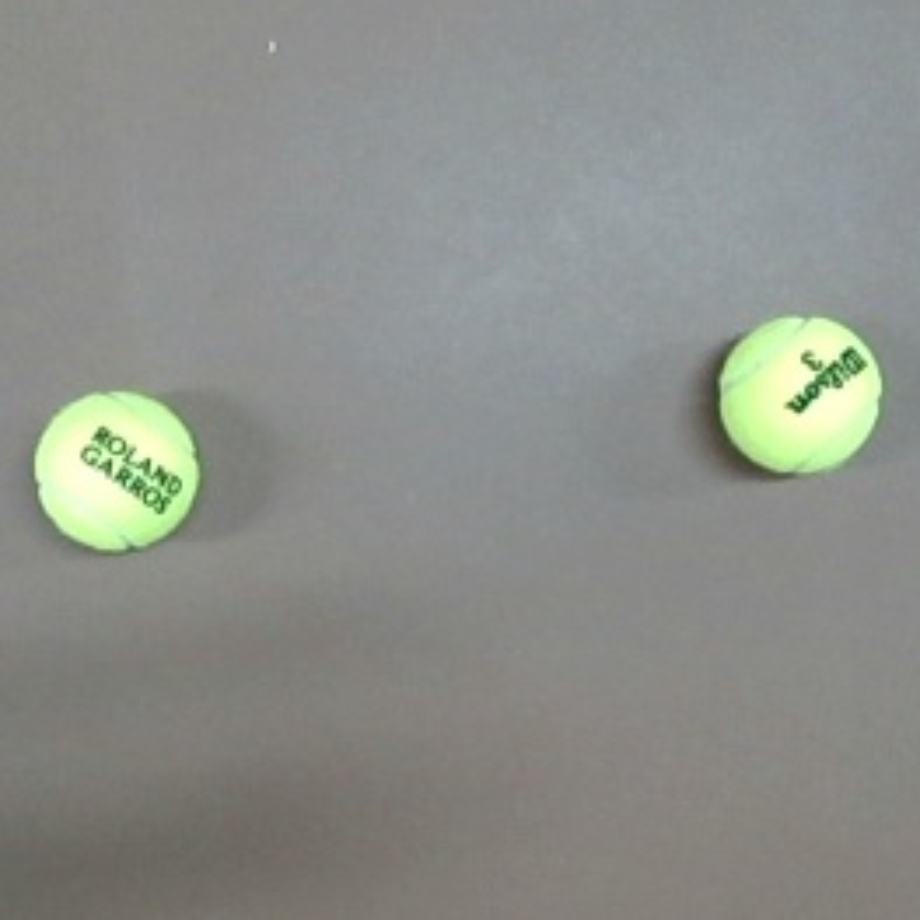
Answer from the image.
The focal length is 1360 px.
> Does the yellow-green tennis ball @ 117,460 stretch wider than 5.1 inches?
A) Yes
B) No
B
> Along the viewing direction, how far away is the yellow-green tennis ball @ 117,460?
A) 22 inches
B) 14 inches
A
